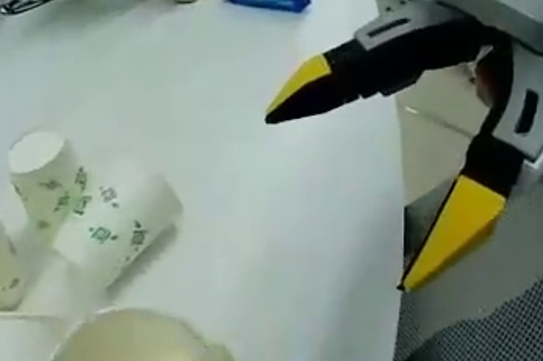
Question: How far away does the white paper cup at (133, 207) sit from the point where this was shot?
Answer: 227 millimetres

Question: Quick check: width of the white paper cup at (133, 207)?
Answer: 56 millimetres

